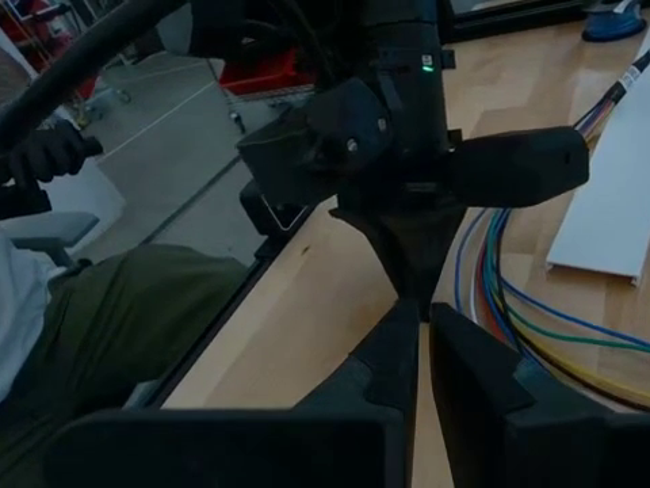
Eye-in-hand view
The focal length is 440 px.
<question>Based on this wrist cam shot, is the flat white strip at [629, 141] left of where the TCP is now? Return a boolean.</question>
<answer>False</answer>
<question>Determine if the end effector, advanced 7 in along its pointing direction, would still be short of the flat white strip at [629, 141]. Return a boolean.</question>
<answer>True</answer>
